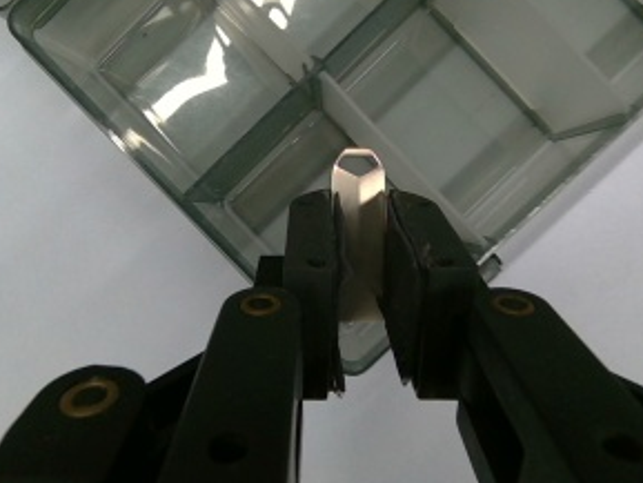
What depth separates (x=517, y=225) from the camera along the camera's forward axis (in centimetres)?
12.2

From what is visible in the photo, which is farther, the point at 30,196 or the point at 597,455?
the point at 30,196

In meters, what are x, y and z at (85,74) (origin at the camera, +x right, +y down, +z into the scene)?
(-0.078, -0.055, 0.160)

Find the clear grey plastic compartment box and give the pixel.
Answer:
(437, 67)

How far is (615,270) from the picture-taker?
161 mm

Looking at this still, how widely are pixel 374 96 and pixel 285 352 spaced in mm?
116

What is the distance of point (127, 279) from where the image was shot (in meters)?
0.167

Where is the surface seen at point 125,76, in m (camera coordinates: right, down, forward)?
(-0.066, -0.055, 0.162)

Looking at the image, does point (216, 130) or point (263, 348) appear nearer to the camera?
point (263, 348)

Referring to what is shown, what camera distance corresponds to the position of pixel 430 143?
16.0 centimetres

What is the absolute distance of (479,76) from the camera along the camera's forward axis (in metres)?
0.158

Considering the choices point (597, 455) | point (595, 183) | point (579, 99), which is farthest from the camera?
point (595, 183)

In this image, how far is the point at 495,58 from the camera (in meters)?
0.149

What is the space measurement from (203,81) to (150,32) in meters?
0.024

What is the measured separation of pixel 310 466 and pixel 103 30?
164 mm

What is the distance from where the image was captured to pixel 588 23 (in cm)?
15.5

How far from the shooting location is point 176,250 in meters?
0.166

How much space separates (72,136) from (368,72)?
0.335ft
